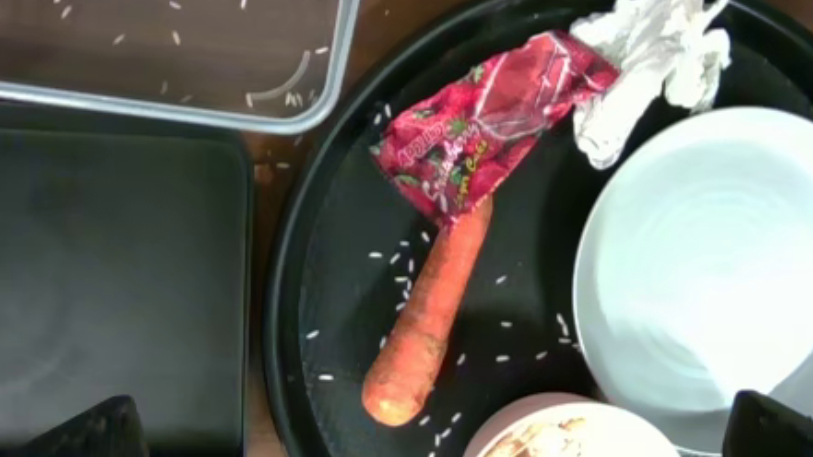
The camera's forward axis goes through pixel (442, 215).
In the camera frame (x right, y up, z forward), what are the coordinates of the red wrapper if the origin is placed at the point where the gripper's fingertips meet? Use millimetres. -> (7, 68, 206)
